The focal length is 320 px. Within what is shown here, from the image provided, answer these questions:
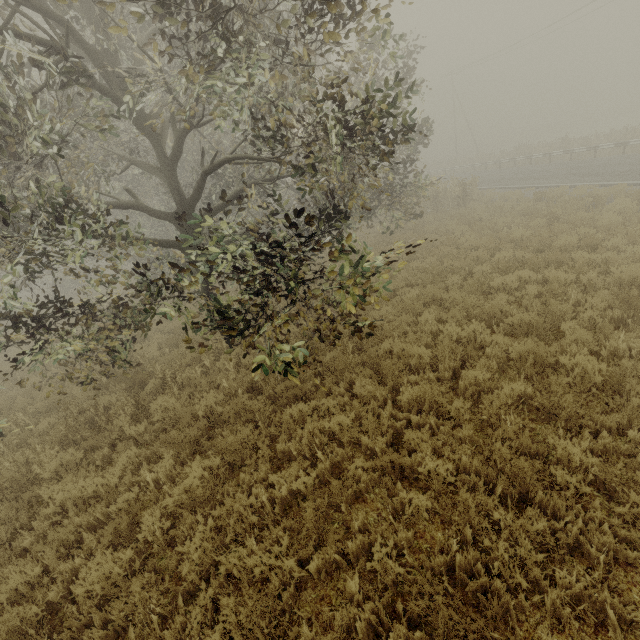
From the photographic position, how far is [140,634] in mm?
3594

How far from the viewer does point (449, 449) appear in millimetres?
4793

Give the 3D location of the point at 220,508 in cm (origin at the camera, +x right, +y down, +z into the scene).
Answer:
(-147, 279, 473)

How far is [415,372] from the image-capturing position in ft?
22.0

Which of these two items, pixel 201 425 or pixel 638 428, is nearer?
pixel 638 428

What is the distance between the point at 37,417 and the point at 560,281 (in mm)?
14175

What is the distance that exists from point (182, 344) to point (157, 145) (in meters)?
6.07

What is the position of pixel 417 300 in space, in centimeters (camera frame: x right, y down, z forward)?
(284, -57, 931)

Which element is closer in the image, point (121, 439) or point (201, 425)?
point (201, 425)

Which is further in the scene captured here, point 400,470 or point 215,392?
point 215,392

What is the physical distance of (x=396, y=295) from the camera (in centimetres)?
1084

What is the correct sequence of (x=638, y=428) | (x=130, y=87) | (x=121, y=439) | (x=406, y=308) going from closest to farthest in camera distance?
(x=638, y=428)
(x=130, y=87)
(x=121, y=439)
(x=406, y=308)

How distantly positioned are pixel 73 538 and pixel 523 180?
91.5 ft

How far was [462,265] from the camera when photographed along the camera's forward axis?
409 inches

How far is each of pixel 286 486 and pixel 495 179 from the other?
28911mm

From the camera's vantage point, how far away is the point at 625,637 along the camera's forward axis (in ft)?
9.09

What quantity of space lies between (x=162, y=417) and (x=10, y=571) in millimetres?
2972

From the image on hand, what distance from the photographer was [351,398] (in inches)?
257

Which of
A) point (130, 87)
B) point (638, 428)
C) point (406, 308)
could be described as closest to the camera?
point (638, 428)

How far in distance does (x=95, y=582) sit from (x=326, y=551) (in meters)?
2.81

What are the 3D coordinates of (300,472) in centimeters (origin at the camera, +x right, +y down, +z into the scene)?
(-29, 230, 484)

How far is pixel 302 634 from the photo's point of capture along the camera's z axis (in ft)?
10.3

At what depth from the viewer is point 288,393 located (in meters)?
6.45
